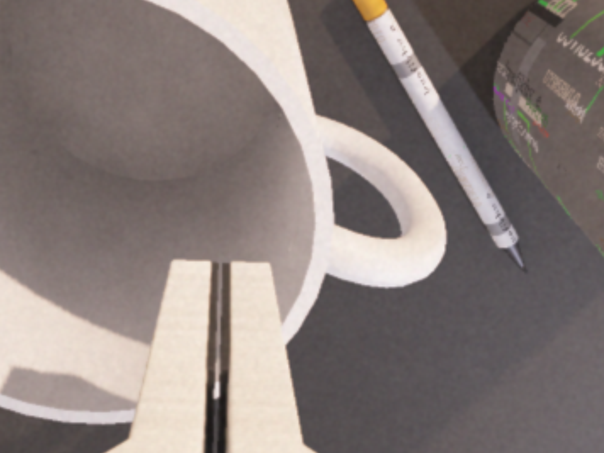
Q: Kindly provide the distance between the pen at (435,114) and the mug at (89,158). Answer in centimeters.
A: 11.1 centimeters
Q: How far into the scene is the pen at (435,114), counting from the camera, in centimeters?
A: 23.1 centimeters
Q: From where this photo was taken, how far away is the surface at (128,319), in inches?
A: 6.8 inches
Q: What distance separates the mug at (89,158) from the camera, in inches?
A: 9.2 inches
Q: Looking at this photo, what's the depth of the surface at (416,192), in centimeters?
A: 18.6 centimeters
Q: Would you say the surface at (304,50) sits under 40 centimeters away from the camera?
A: yep
